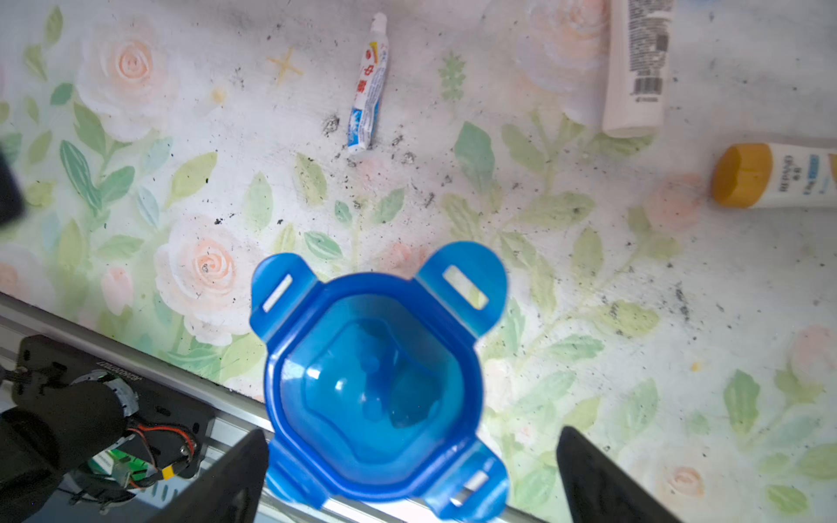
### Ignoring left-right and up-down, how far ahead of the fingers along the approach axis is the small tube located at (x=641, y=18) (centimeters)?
19.7 centimeters

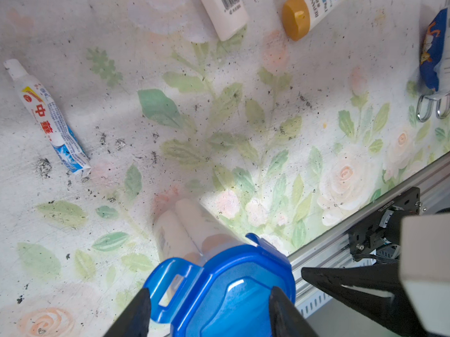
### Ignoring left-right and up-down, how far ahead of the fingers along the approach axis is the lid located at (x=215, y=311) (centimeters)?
1.8 centimeters

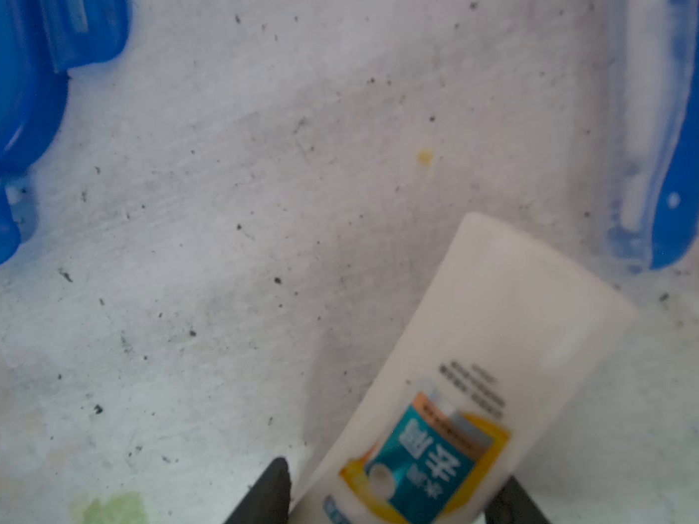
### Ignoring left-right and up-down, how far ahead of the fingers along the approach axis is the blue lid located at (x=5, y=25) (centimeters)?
6.1 centimeters

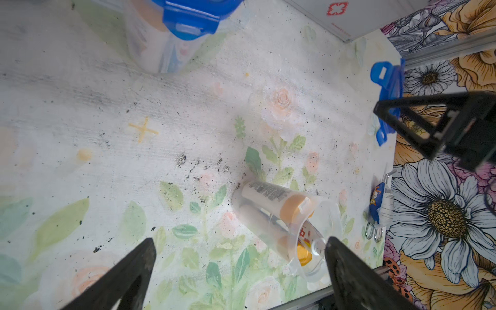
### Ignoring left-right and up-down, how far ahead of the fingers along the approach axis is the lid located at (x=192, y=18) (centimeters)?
6.5 centimeters

